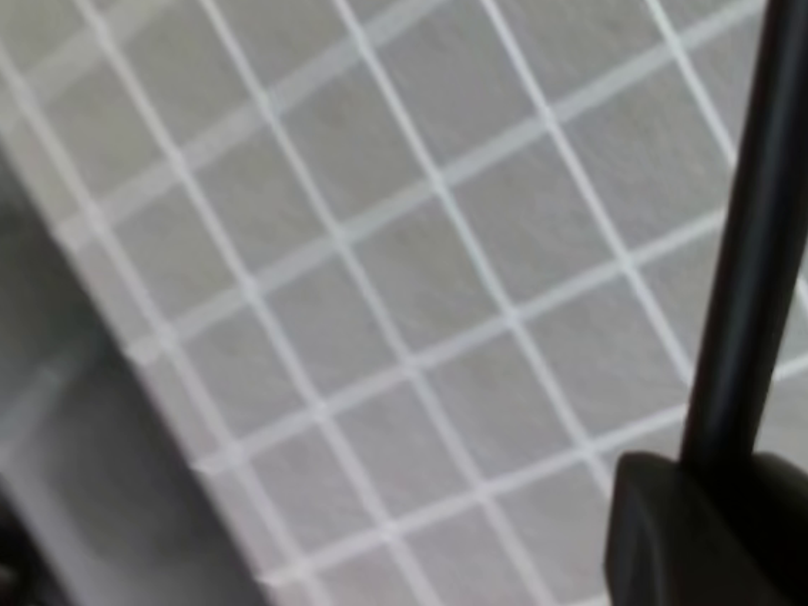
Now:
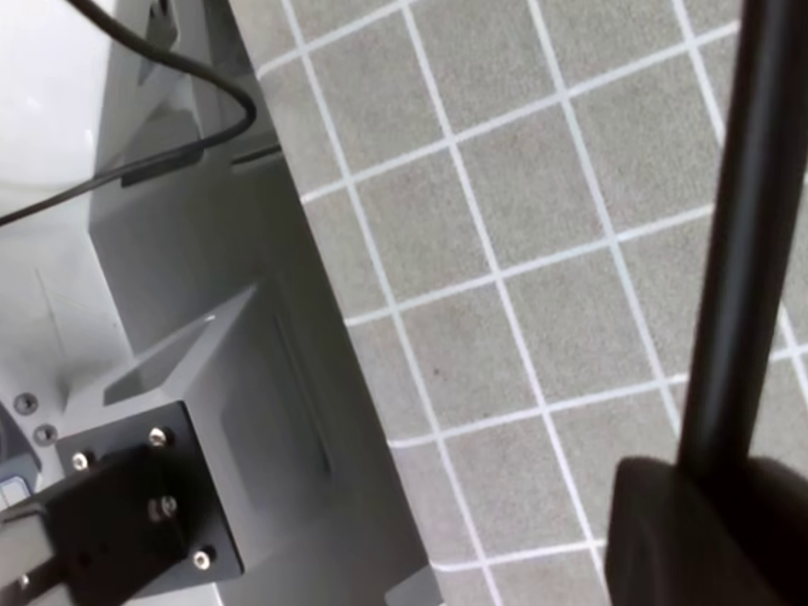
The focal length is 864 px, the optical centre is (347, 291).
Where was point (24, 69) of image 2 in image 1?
out of view
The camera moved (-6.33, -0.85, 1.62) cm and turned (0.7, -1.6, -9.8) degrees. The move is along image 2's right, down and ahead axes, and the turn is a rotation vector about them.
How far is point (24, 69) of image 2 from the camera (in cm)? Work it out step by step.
In image 1: out of view, so can't triangulate
Depth by eye: about 31.2 cm
